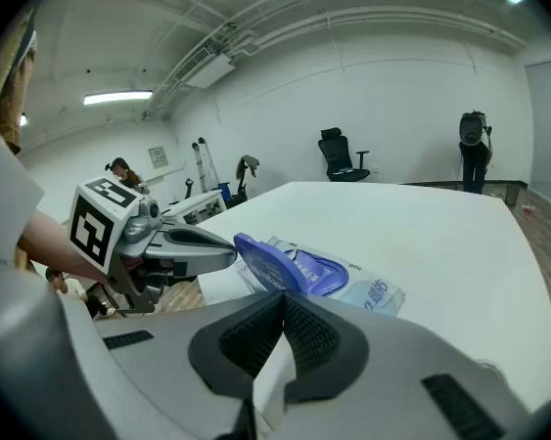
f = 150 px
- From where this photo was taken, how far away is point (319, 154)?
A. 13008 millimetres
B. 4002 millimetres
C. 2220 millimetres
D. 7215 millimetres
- C
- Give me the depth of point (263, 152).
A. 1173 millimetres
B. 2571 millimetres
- B
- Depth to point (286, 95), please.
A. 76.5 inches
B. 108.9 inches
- A
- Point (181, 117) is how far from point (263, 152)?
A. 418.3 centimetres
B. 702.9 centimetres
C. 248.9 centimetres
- C
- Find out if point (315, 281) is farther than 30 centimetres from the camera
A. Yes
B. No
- B
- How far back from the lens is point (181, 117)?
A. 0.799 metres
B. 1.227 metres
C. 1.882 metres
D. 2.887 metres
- D
